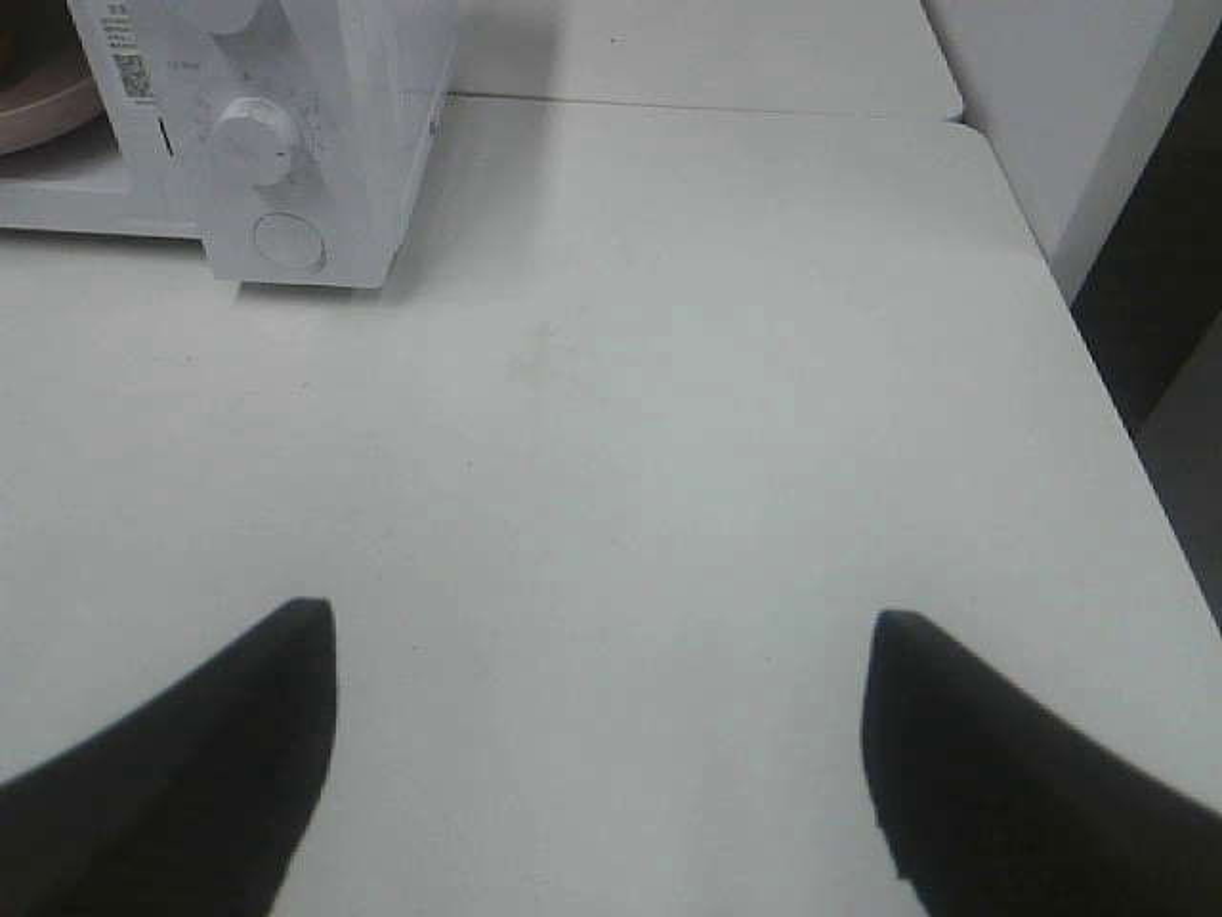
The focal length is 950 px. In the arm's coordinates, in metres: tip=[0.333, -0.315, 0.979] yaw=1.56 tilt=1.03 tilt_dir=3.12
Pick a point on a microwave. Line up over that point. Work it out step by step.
Microwave: at (325, 115)
Spot straight below the gripper: below the image
Offset right in the image ≈ -0.124 m
Offset up in the image ≈ 0.343 m
Image right, in the arm's axes = (cos(yaw), sin(yaw)) = (cos(1.56), sin(1.56)) = (0.011, 1.000)
Image up, in the arm's axes = (-sin(yaw), cos(yaw)) = (-1.000, 0.011)
Move = offset right * image right + offset up * image up = -0.124 * (0.011, 1.000) + 0.343 * (-1.000, 0.011) = (-0.344, -0.120) m
Goal = tip + move = (0.333, -0.315) + (-0.344, -0.120) = (-0.011, -0.435) m
Distance to move = sqrt((-0.344)^2 + (-0.120)^2) = 0.364 m
Lined up to begin with (within 0.02 m)? 0.364 >= 0.02, so no
